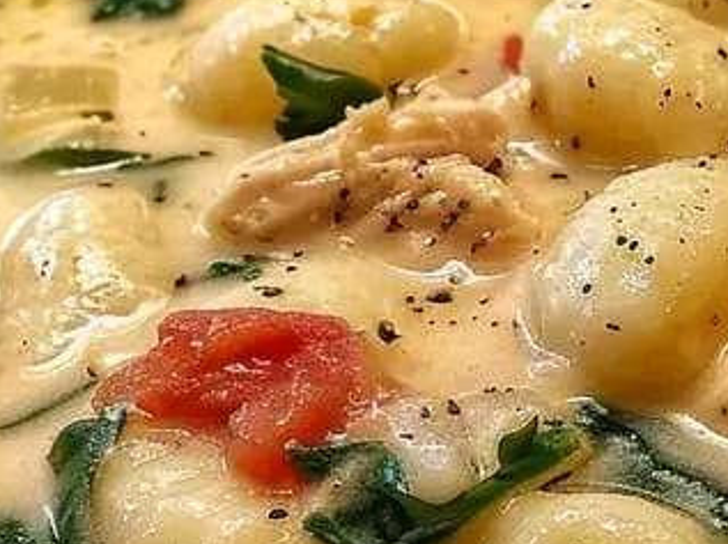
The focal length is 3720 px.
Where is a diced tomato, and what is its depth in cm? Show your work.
Position in the image: (251, 384)
Endpoints: (104, 379), (380, 389)
Span in the image = √((380 - 104)² + (389 - 379)²) = 276 px
Real span ≈ 2.7 cm
Distance = focal length · real span / span in the image = 3720 · 2.7 / 276 = 36.4 cm
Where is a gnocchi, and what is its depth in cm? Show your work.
Position in the image: (318, 40)
Endpoints: (177, 76), (458, 14)
Span in the image = √((458 - 177)² + (76 - 14)²) = 288 px
Real span ≈ 3.2 cm
Distance = focal length · real span / span in the image = 3720 · 3.2 / 288 = 41.3 cm
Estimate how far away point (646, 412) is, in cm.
36.4
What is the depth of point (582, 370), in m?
0.36
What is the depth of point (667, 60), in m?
0.39
